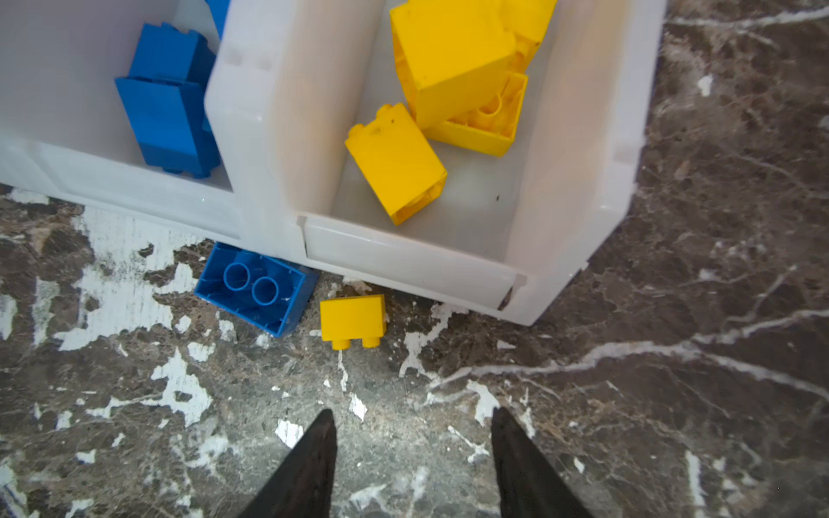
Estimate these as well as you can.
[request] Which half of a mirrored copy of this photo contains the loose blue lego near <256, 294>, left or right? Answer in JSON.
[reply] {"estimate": "right"}
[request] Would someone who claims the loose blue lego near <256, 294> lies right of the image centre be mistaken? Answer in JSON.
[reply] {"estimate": "yes"}
